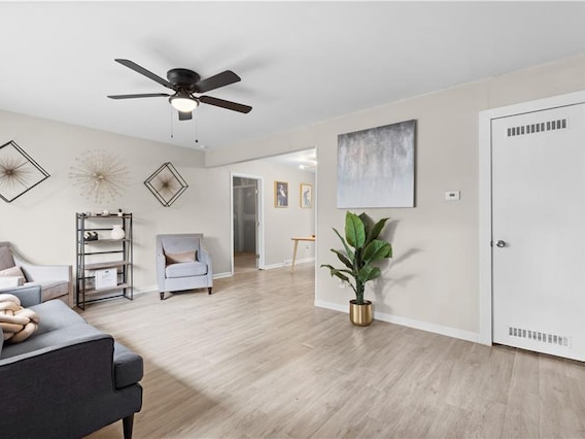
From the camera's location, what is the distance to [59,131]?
3.87m

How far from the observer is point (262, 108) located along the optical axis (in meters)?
3.46

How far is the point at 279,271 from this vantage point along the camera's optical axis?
6.54 m

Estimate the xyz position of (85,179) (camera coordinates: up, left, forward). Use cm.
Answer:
(56, 294, 415)

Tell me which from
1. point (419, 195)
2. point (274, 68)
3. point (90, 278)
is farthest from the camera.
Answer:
point (90, 278)

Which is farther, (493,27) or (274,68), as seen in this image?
(274,68)

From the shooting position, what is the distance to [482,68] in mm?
2621

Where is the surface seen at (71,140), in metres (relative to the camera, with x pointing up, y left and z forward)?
(1.08, 3.02, 3.98)

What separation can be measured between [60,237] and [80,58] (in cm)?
265

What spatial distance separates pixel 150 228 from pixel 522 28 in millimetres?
4968

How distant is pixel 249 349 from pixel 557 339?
256 centimetres

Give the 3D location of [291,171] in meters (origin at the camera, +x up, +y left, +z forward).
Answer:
(1.21, 0.03, 7.54)

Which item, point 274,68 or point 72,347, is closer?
point 72,347

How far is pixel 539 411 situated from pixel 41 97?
16.2 ft

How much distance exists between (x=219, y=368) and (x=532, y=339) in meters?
2.64

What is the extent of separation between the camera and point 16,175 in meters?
3.54

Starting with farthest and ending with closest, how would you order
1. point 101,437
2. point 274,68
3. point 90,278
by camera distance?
1. point 90,278
2. point 274,68
3. point 101,437

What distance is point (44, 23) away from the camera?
1.89 metres

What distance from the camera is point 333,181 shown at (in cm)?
386

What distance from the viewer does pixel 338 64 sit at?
98.5 inches

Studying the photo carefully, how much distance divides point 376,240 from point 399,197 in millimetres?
544

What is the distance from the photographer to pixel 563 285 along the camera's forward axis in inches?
98.8

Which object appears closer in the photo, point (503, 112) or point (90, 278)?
point (503, 112)
